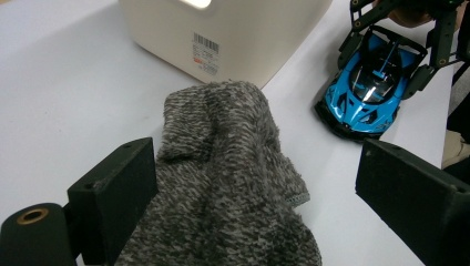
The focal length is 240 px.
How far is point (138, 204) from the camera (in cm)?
8.1
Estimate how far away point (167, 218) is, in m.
0.127
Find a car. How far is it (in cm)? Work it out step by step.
Position in the image: (358, 106)
Edge pixels: (339, 70), (400, 100)
Apparent span = √((400 - 339)² + (100 - 70)²) = 68 px
Real span ≈ 6.3 cm
Distance from the camera = focal length · real span / apparent span = 240 · 6.3 / 68 = 22.2 cm
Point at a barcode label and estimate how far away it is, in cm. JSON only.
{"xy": [203, 41], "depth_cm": 19.5}
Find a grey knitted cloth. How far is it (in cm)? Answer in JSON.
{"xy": [221, 220], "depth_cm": 10.6}
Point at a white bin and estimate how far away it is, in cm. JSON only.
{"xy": [232, 40], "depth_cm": 17.8}
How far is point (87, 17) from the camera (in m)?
0.292
